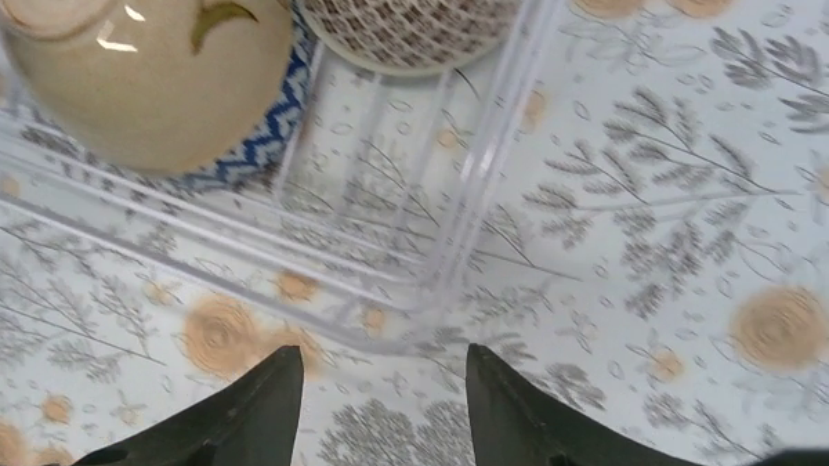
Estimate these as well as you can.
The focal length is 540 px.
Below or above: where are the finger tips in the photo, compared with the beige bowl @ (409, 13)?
below
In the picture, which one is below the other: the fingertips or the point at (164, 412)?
the point at (164, 412)
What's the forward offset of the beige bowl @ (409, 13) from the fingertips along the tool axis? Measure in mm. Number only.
128
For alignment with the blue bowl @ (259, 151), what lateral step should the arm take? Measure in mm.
left by 59
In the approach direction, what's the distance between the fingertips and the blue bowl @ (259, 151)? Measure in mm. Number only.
130
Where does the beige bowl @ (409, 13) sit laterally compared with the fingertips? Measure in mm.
right by 9
